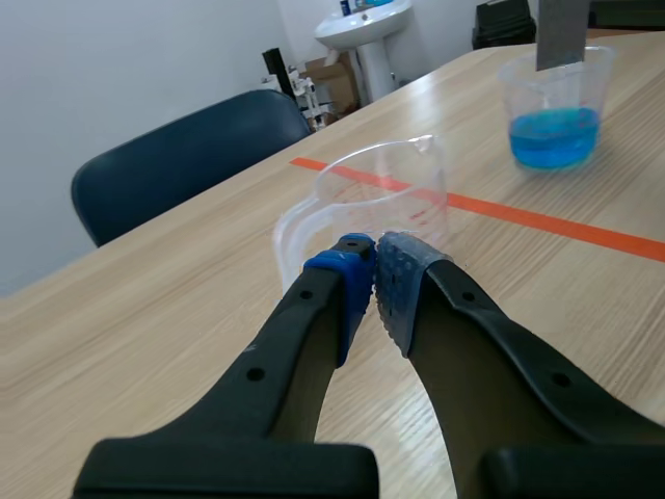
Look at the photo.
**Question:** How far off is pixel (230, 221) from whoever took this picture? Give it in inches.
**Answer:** 19.1 inches.

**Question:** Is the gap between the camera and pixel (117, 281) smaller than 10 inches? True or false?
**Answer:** False.

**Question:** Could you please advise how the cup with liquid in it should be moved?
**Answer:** Slowly, keeping it upright

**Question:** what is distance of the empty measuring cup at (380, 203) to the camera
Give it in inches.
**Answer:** 9.5 inches.

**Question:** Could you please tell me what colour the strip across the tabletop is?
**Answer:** Orange

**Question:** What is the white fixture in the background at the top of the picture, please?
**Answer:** A sink

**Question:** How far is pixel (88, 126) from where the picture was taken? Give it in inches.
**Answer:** 75.7 inches.

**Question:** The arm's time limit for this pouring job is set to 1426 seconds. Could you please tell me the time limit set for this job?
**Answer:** 1426 seconds

